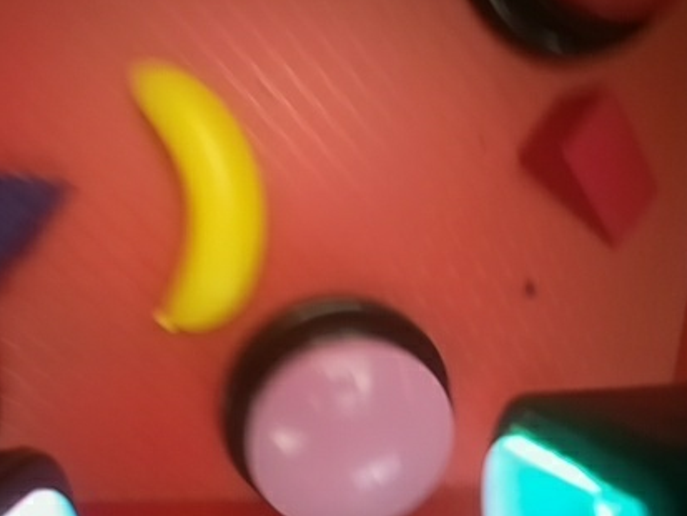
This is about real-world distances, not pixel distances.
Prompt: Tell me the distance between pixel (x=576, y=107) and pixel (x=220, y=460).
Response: around 180 mm

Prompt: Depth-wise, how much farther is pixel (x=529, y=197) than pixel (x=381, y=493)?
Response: around 31 mm

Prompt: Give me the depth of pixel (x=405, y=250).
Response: around 204 mm

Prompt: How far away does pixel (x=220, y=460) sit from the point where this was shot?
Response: around 198 mm

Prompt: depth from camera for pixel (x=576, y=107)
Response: around 198 mm

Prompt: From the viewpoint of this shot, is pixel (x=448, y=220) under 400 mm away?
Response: yes

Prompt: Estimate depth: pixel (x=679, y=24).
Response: around 219 mm

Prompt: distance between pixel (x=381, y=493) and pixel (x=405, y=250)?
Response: around 85 mm

